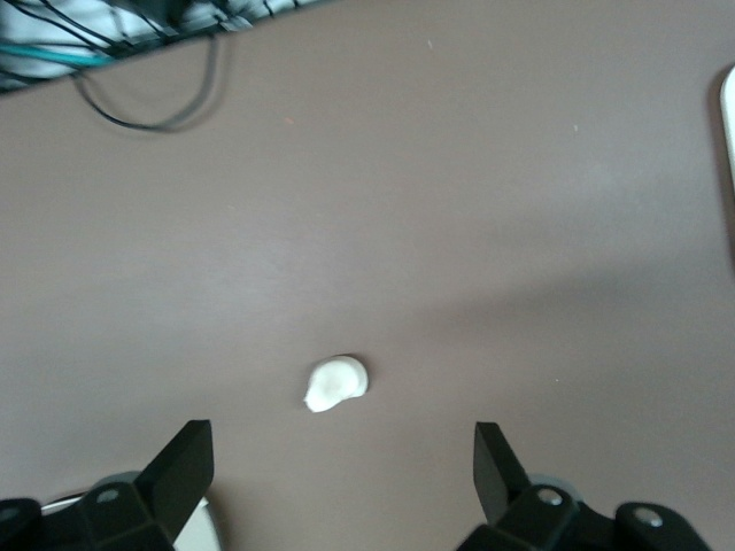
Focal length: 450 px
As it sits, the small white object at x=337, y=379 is four centimetres tall.
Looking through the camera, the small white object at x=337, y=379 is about forty-two centimetres away.
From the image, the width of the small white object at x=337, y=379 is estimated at four centimetres.
